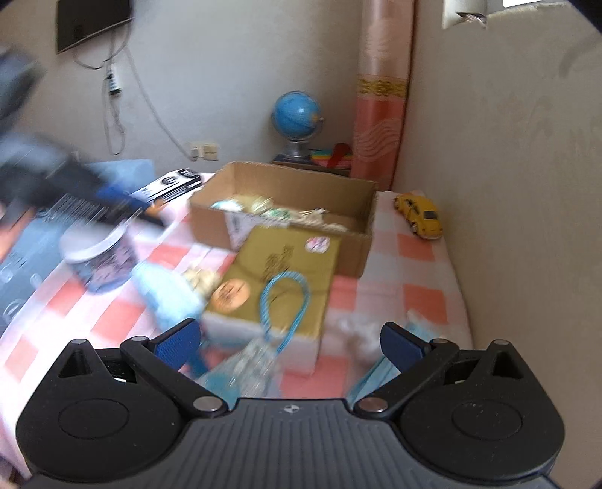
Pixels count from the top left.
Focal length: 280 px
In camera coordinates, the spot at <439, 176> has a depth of 17.7 inches.
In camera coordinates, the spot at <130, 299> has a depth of 11.6 inches.
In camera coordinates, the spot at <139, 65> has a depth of 42.6 inches.
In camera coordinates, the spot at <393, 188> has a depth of 34.8 inches.
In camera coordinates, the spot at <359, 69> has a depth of 28.1 inches.
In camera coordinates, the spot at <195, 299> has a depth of 10.4 inches.
